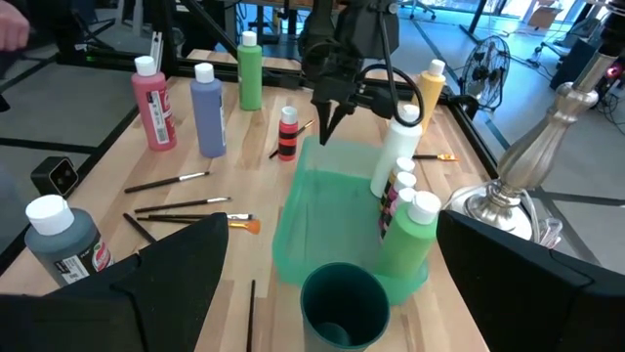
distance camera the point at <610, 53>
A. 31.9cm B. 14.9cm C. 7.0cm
A. 31.9cm
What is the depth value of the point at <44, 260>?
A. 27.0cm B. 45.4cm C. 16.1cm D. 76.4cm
A. 27.0cm
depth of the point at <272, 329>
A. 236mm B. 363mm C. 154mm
B. 363mm
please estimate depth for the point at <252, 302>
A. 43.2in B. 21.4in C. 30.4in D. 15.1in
D. 15.1in
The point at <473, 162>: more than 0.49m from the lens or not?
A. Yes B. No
A. Yes
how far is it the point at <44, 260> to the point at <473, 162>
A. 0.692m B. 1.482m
A. 0.692m
